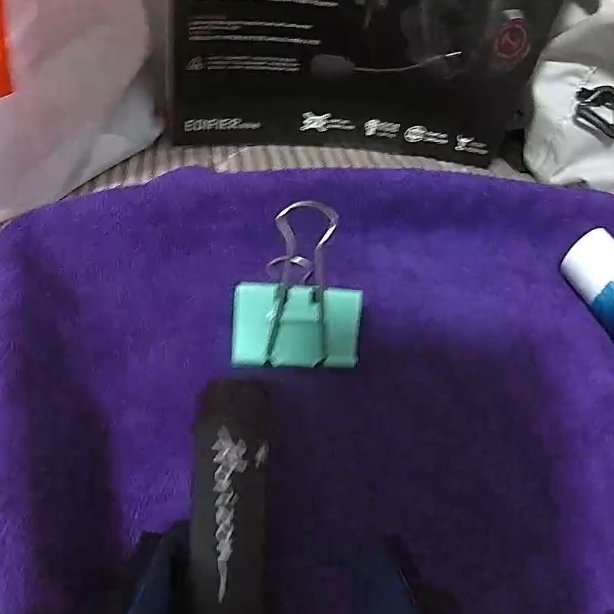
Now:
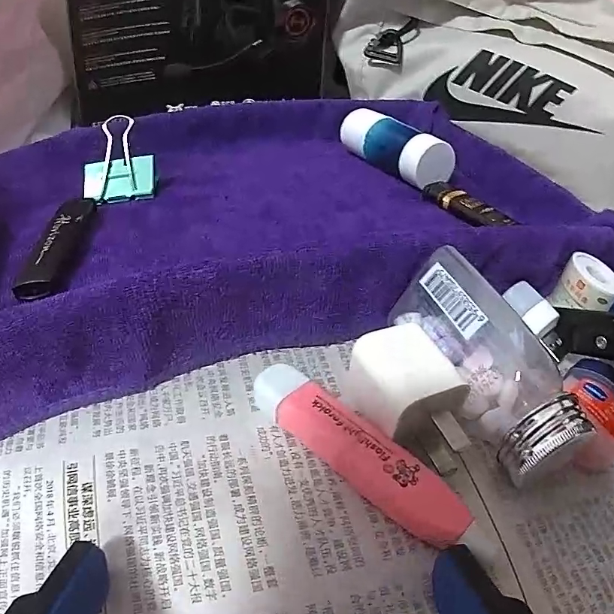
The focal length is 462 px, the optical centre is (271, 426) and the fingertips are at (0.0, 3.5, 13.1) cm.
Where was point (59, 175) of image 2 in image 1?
[166, 271]
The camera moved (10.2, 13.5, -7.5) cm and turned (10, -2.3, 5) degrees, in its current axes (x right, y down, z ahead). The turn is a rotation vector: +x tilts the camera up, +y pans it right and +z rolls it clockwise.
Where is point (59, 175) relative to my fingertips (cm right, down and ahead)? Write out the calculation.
Match in image 1: (166, 271)
Lens distortion: too large to triangulate
Depth by eye ≈ 24.0 cm
Right of the camera ≈ -13.5 cm
Down from the camera ≈ -16.0 cm
From the fingertips = (right, down, depth) - fingertips = (-13.5, -16.0, 24.0) - (0.0, 3.5, 13.1) = (-13.5, -19.5, 10.9) cm
Between the fingers? no
